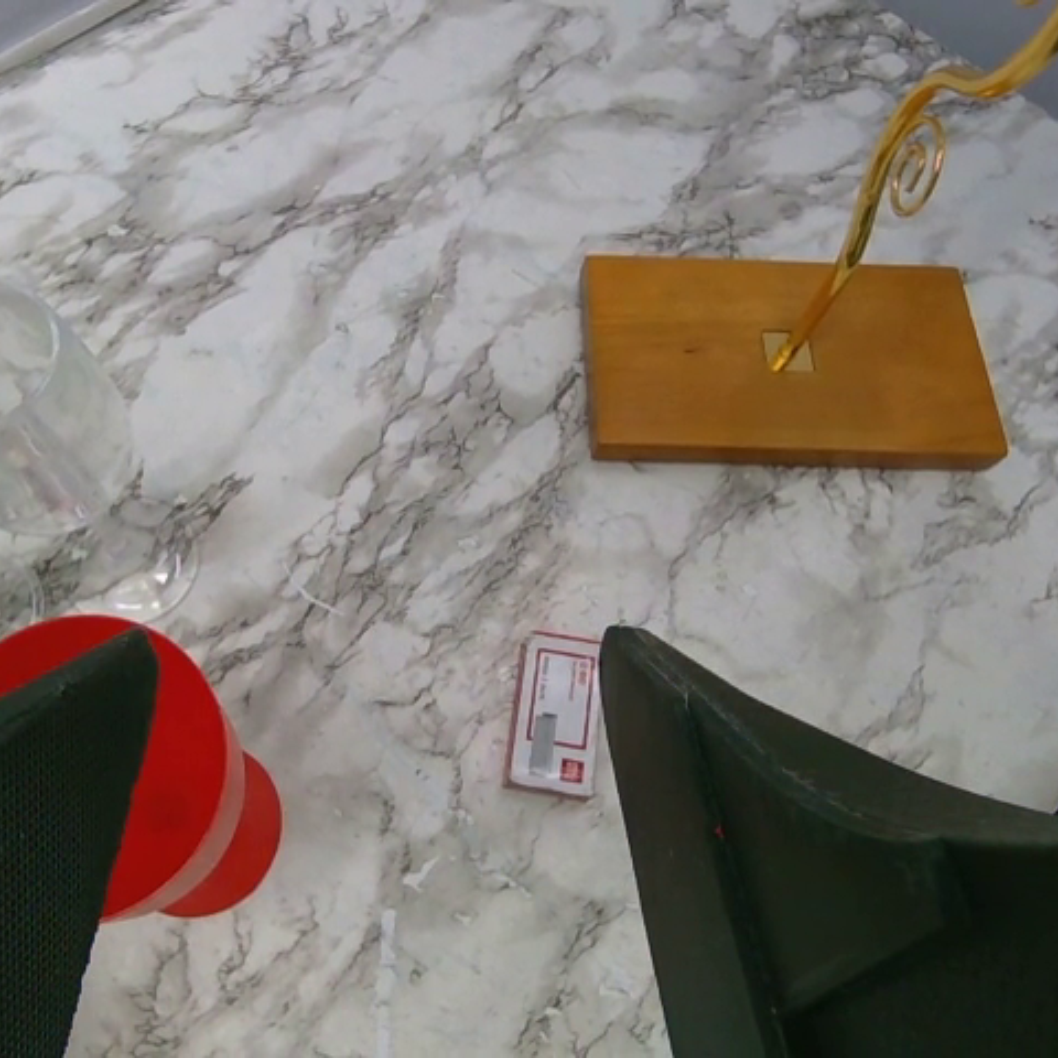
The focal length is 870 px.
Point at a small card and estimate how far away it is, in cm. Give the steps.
Location: (552, 750)
Edges: (548, 790), (562, 636)
Apparent span = √((562 − 548)² + (790 − 636)²) = 155 px
True span ≈ 6.9 cm
Distance = focal length × true span ÷ apparent span = 870 × 6.9 ÷ 155 = 38.7 cm
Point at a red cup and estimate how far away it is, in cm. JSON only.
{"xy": [199, 847], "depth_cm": 22.1}
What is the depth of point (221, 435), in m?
0.452
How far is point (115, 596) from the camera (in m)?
0.418
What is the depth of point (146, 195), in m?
0.514
